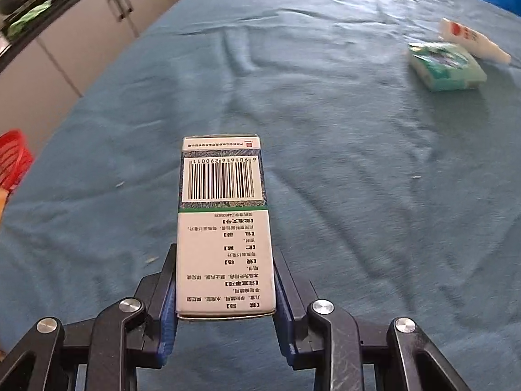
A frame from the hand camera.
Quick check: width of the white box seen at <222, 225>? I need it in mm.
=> 34 mm
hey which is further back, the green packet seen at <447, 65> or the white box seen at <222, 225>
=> the green packet
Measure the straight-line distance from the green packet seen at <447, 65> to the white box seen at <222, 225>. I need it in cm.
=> 24.5 cm
